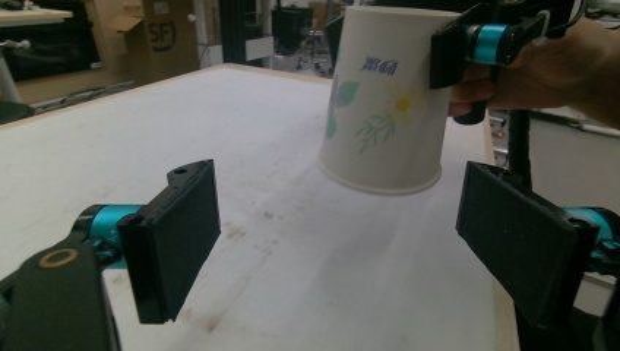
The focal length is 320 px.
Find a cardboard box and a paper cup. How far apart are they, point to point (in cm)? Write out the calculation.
Cardboard box: at (154, 24), depth ≈ 228.1 cm
Paper cup: at (379, 155), depth ≈ 15.0 cm
Offset across the image ≈ 159.1 cm
Depth offset = 228.1 - 15.0 = 213.1 cm
Distance = √(offset across the image² + depth offset²) = √(159.1² + 213.1²) = 265.9 cm
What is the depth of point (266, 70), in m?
0.654
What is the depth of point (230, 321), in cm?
17.3
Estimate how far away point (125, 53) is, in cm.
262.2
